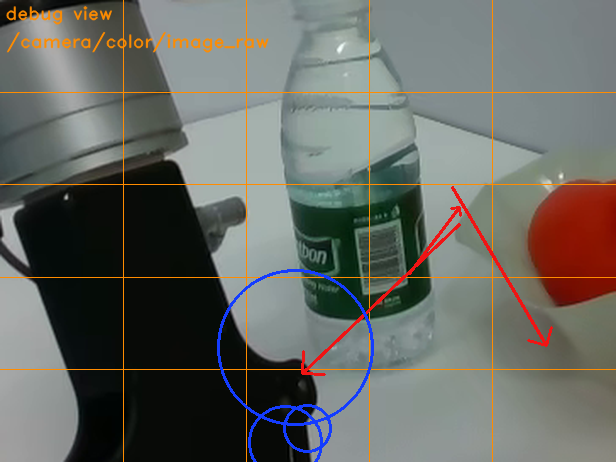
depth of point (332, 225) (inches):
17.3
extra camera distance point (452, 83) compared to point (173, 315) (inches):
20.4
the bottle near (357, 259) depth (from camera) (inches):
17.4
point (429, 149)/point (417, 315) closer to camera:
point (417, 315)
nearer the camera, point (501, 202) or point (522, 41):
point (501, 202)
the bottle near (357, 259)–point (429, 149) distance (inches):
13.0
